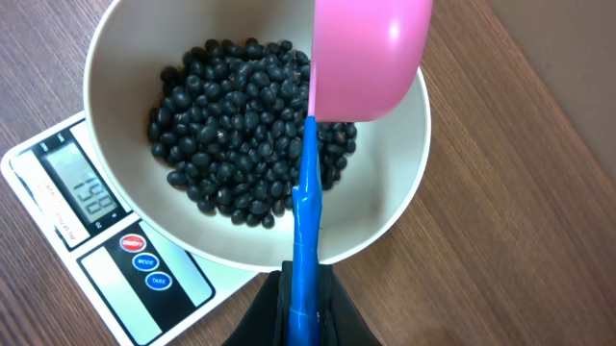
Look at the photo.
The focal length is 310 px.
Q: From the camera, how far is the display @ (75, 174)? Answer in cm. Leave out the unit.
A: 19.3
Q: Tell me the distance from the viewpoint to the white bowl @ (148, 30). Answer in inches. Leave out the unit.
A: 6.5
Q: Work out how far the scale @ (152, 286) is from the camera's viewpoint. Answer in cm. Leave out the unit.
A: 19.1
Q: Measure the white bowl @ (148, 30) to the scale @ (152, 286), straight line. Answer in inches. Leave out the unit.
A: 5.9
